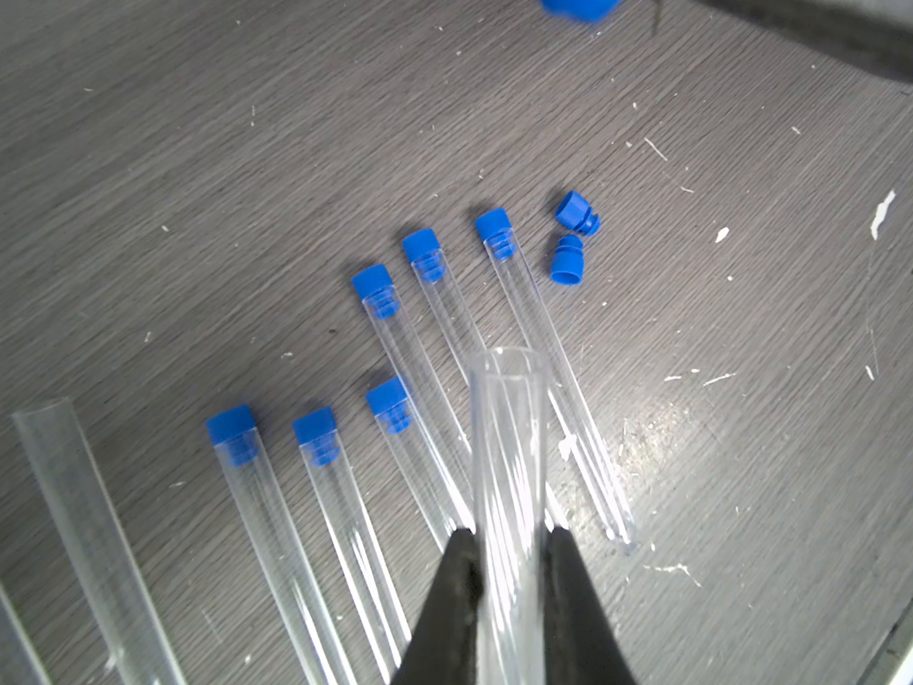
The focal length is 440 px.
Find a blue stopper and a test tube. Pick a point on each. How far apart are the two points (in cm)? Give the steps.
Blue stopper: at (372, 282), depth ≈ 18.5 cm
Test tube: at (233, 431), depth ≈ 17.7 cm
Difference across the image ≈ 7.9 cm
Depth difference = 18.5 - 17.7 = 0.8 cm
Distance = √(difference across the image² + depth difference²) = √(7.9² + 0.8²) = 7.9 cm
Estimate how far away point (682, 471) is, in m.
0.220
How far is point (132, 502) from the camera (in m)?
0.170
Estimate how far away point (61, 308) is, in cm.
17.2
